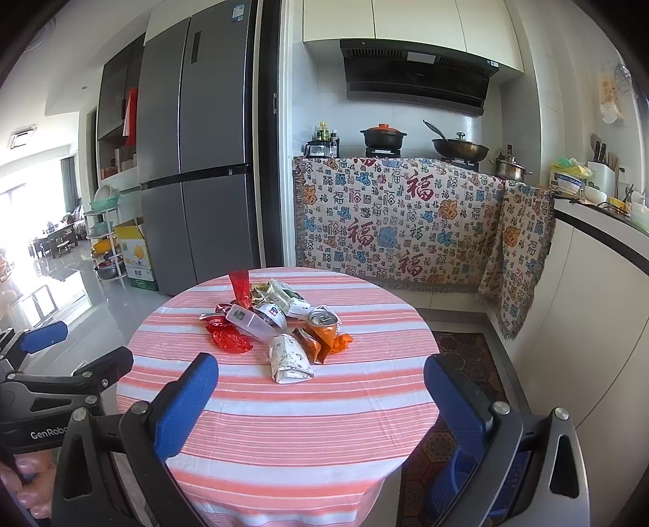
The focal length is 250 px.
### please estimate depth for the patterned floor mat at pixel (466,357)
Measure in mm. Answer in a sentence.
In camera coordinates, the patterned floor mat at pixel (466,357) has a depth of 995 mm.

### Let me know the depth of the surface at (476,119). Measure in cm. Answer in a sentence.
The surface at (476,119) appears at a camera distance of 116.9 cm.

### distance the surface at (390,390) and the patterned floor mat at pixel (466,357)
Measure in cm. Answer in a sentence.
The patterned floor mat at pixel (466,357) lies at a distance from the surface at (390,390) of about 87.4 cm.

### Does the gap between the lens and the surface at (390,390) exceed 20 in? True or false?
false

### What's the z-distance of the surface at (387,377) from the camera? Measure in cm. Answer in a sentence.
Along the camera's viewing axis, the surface at (387,377) is 39.1 cm out.

